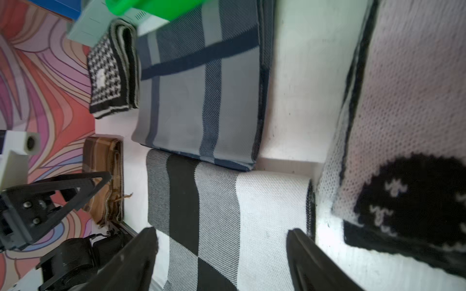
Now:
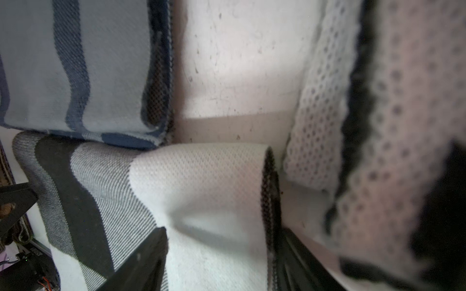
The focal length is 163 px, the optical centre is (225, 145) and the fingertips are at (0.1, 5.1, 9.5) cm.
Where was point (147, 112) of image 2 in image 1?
[253, 155]
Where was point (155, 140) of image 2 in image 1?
[250, 167]
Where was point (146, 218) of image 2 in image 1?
[234, 208]
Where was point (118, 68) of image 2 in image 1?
[238, 132]
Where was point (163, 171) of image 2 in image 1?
[256, 182]
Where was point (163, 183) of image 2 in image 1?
[255, 188]
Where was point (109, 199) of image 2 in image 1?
[212, 195]
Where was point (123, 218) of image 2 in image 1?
[216, 208]
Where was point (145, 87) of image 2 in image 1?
[253, 144]
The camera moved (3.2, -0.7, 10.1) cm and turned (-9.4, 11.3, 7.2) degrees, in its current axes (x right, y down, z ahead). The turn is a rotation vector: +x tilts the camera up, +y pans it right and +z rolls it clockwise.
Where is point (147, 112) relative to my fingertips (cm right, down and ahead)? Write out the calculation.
In image 1: (253, 155)
Lens distortion: small
Without the rotation = (253, 155) rotated by (9.4, -11.3, -7.2) degrees = (220, 127)
Parallax in x = 220 - 147 = 73 px
Pixels from centre = 220 - 225 = -5 px
Depth = (focal length * move right - pixels from centre * move ahead) / parallax = (163 * 3.2 - (-5) * 10.1) / 73 = (521.6 - (-50.5)) / 73 = 572.1 / 73 = 7.8 cm
Right of the camera = (x - centre x) * depth / focal length = (147 - 225) * 7.8 / 163 = -3.7 cm
Down from the camera = (y - centre y) * depth / focal length = (112 - 145) * 7.8 / 163 = -1.6 cm
From the fingertips = (right, down, depth) - fingertips = (-3.7, -1.6, 7.8) - (0.1, 5.1, 9.5) = (-3.8, -6.7, -1.7) cm
Would the fingertips close on that exact spot? no
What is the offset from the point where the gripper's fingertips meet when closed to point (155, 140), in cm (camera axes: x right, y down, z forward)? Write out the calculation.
In image 1: (250, 167)
Lens distortion: small
Without the rotation = (250, 167) rotated by (9.4, -11.3, -7.2) degrees = (218, 139)
Parallax in x = 218 - 155 = 63 px
Pixels from centre = 218 - 225 = -7 px
Depth = (focal length * move right - pixels from centre * move ahead) / parallax = (163 * 3.2 - (-7) * 10.1) / 63 = (521.6 - (-70.7)) / 63 = 592.3 / 63 = 9.4 cm
Right of the camera = (x - centre x) * depth / focal length = (155 - 225) * 9.4 / 163 = -4.0 cm
Down from the camera = (y - centre y) * depth / focal length = (140 - 145) * 9.4 / 163 = -0.3 cm
From the fingertips = (right, down, depth) - fingertips = (-4.0, -0.3, 9.4) - (0.1, 5.1, 9.5) = (-4.1, -5.4, -0.1) cm
Would the fingertips close on that exact spot? no
